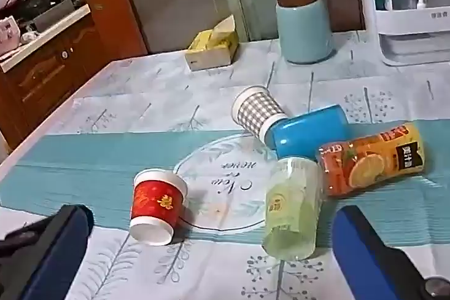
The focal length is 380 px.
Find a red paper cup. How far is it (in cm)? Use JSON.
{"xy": [158, 190], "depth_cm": 44.3}
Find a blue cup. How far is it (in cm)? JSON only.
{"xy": [298, 135], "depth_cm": 47.6}
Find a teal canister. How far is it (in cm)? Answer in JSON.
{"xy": [301, 16], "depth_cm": 69.8}
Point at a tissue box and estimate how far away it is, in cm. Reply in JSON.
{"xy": [213, 49], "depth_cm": 83.1}
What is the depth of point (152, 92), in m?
0.832
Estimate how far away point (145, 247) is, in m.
0.447
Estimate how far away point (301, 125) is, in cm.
48.3
